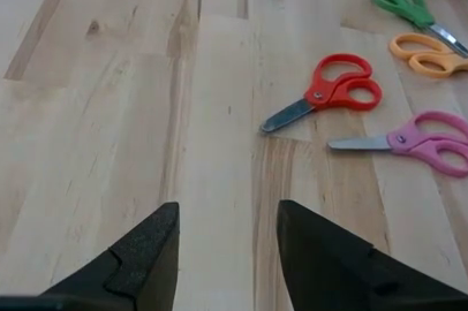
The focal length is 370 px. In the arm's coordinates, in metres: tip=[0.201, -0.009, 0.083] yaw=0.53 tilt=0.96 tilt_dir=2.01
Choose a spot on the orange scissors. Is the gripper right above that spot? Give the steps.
Orange scissors: at (439, 57)
Where the gripper would land: (191, 297)
Gap right in the picture ≈ 0.217 m
Gap up in the picture ≈ 0.207 m
Picture right, in the arm's axes = (cos(yaw), sin(yaw)) = (cos(0.53), sin(0.53)) = (0.863, 0.506)
Picture up, in the arm's axes = (-sin(yaw), cos(yaw)) = (-0.506, 0.863)
Move = gap right * picture right + gap up * picture up = 0.217 * (0.863, 0.506) + 0.207 * (-0.506, 0.863) = (0.083, 0.288) m
New position = tip + move = (0.201, -0.009) + (0.083, 0.288) = (0.284, 0.279) m
Length of the move = sqrt(0.083^2 + 0.288^2) = 0.300 m
Lined up (within 0.02 m)? 0.300 >= 0.02, so no
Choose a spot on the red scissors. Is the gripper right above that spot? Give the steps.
Red scissors: at (326, 95)
Where the gripper would land: (191, 297)
Gap right in the picture ≈ 0.100 m
Gap up in the picture ≈ 0.147 m
Picture right, in the arm's axes = (cos(yaw), sin(yaw)) = (cos(0.53), sin(0.53)) = (0.863, 0.506)
Picture up, in the arm's axes = (-sin(yaw), cos(yaw)) = (-0.506, 0.863)
Move = gap right * picture right + gap up * picture up = 0.100 * (0.863, 0.506) + 0.147 * (-0.506, 0.863) = (0.012, 0.177) m
New position = tip + move = (0.201, -0.009) + (0.012, 0.177) = (0.213, 0.168) m
Length of the move = sqrt(0.012^2 + 0.177^2) = 0.177 m
Lined up (within 0.02 m)? 0.177 >= 0.02, so no
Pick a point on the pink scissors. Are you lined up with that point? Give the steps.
Pink scissors: at (416, 143)
Where the gripper would land: (191, 297)
Gap right in the picture ≈ 0.160 m
Gap up in the picture ≈ 0.108 m
Picture right, in the arm's axes = (cos(yaw), sin(yaw)) = (cos(0.53), sin(0.53)) = (0.863, 0.506)
Picture up, in the arm's axes = (-sin(yaw), cos(yaw)) = (-0.506, 0.863)
Move = gap right * picture right + gap up * picture up = 0.160 * (0.863, 0.506) + 0.108 * (-0.506, 0.863) = (0.083, 0.174) m
New position = tip + move = (0.201, -0.009) + (0.083, 0.174) = (0.284, 0.165) m
Length of the move = sqrt(0.083^2 + 0.174^2) = 0.193 m
Lined up (within 0.02 m)? 0.193 >= 0.02, so no
